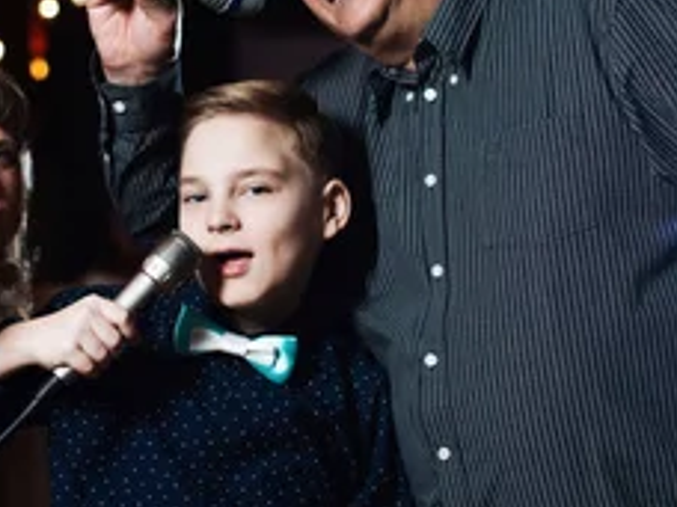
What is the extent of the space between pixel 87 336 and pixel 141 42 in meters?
0.40

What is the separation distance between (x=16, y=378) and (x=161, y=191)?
0.92 feet

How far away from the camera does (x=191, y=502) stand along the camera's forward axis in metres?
1.76

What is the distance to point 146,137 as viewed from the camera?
75.5 inches

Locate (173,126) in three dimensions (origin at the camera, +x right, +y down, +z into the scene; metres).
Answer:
(-0.17, -0.13, 1.93)

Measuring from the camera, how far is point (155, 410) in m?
1.80

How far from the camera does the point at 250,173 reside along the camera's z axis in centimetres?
184

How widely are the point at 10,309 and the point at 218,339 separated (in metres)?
0.38

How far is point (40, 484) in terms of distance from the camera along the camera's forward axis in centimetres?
596

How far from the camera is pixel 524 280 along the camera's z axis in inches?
71.8

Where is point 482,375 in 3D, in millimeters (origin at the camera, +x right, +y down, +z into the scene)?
(135, 115, 1822)

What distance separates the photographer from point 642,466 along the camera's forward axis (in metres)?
1.80

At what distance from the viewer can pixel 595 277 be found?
1815mm

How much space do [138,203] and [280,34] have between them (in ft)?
24.8

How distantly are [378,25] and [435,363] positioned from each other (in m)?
0.35

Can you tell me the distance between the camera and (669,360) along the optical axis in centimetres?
182

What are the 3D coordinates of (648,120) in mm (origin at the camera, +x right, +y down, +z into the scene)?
(295, -127, 1859)

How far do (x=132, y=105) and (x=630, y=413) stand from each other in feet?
1.88
